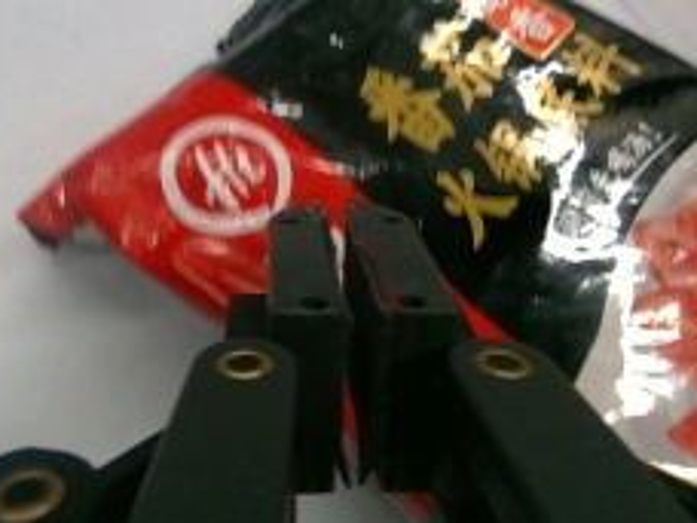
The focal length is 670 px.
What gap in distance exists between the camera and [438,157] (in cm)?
14.6

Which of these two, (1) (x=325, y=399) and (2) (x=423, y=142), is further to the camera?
(2) (x=423, y=142)

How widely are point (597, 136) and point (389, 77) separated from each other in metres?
0.05

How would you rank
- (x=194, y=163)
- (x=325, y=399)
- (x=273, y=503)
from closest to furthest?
1. (x=273, y=503)
2. (x=325, y=399)
3. (x=194, y=163)

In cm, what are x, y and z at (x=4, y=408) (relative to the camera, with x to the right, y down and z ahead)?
(-7.7, 3.3, 14.2)

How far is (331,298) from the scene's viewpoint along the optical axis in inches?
3.25

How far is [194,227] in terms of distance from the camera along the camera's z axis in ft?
0.44

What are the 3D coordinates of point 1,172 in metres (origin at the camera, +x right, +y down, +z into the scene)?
(-0.094, -0.024, 0.170)

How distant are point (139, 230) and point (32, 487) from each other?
0.270 ft

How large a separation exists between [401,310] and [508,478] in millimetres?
24

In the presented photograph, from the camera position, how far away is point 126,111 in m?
0.18

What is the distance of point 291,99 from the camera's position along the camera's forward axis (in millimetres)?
149

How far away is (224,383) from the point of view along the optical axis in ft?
0.23

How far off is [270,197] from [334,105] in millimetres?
30

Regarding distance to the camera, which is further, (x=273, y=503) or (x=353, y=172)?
(x=353, y=172)

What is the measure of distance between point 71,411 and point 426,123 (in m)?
0.10

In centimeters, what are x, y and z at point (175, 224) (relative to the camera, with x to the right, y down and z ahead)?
(-3.6, -0.8, 13.4)

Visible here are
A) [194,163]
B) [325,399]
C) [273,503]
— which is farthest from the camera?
[194,163]

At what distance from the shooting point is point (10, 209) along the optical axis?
0.17 metres

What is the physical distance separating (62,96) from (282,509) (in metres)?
0.17

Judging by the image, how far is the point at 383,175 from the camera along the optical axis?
14.3cm

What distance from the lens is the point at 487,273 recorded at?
126 mm

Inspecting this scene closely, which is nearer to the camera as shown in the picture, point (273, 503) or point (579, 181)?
point (273, 503)
